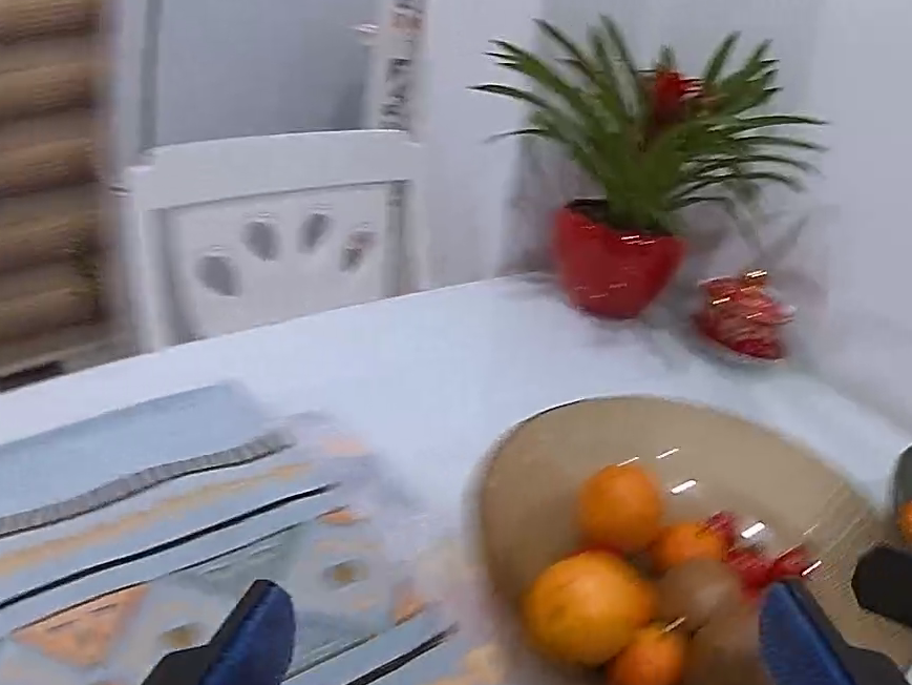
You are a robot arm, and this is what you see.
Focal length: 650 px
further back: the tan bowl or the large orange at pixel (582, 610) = The tan bowl.
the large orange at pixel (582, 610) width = 0.06 m.
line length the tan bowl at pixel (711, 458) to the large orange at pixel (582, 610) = 0.20 m.
